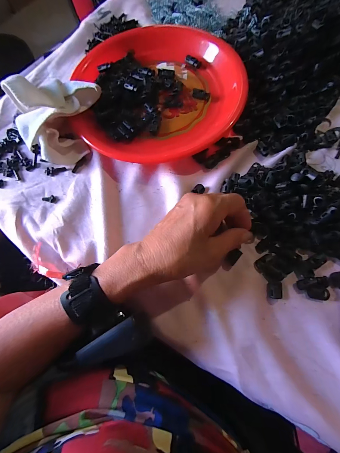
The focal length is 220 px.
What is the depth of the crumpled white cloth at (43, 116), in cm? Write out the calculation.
Edge pixels: (2, 89), (100, 89)
Physical span ≈ 13.2 cm
Span in the image = 100 - 2 = 98 px
Distance = focal length · physical span / span in the image = 220 · 13.2 / 98 = 29.6 cm
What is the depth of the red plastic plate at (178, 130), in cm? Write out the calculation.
Edge pixels: (70, 78), (248, 79)
Physical span ≈ 27.0 cm
Span in the image = √((248 - 70)² + (79 - 78)²) = 178 px
Distance = focal length · physical span / span in the image = 220 · 27.0 / 178 = 33.4 cm
